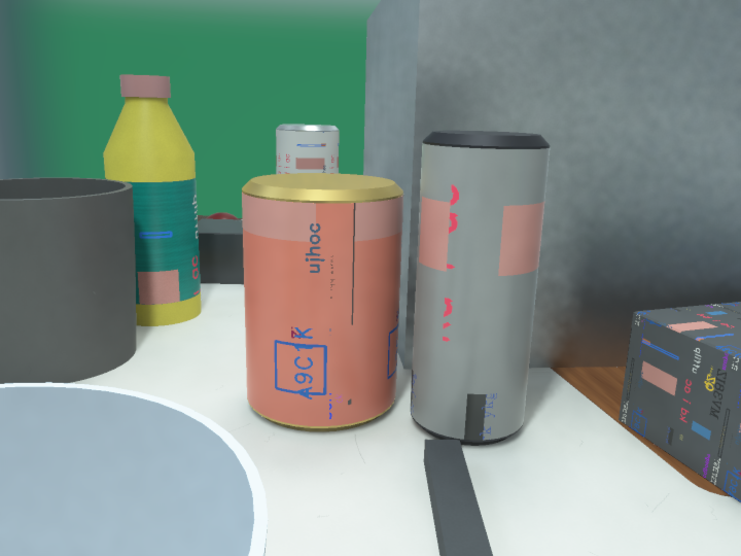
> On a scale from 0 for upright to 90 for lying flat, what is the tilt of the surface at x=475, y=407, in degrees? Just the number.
0
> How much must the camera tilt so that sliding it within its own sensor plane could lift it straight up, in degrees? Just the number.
15
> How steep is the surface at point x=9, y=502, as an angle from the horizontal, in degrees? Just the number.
82
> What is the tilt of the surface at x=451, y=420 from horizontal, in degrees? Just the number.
90
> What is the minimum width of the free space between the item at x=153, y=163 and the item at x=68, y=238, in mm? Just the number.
13
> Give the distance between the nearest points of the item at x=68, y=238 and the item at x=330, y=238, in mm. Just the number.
80
